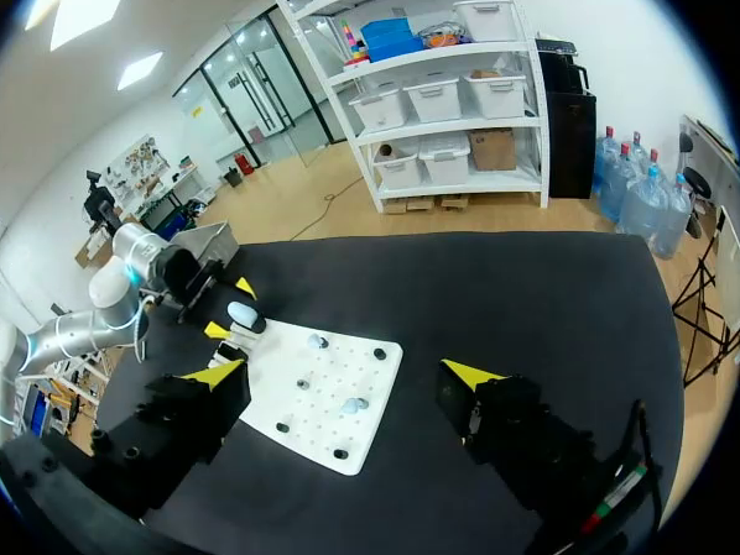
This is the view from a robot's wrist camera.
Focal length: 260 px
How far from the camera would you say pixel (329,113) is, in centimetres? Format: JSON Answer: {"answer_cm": 312.6}
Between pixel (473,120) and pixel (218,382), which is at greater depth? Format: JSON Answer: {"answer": "pixel (473,120)"}
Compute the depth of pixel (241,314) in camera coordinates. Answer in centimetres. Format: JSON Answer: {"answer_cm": 34.3}
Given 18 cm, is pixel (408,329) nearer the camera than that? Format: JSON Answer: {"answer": false}
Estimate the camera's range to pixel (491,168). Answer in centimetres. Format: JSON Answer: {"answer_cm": 146.1}
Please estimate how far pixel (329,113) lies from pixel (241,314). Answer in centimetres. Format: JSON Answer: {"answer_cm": 367.1}
